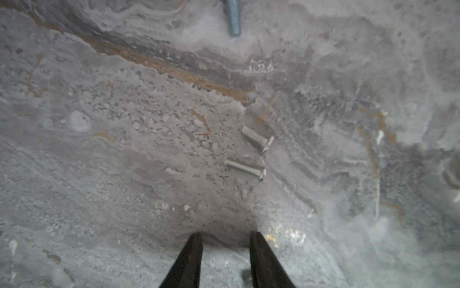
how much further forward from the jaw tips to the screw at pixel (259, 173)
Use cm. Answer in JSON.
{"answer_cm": 1.0}

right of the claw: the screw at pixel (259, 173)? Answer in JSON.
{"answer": true}

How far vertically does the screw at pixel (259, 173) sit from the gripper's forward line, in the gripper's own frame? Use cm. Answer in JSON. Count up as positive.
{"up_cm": 3.6}

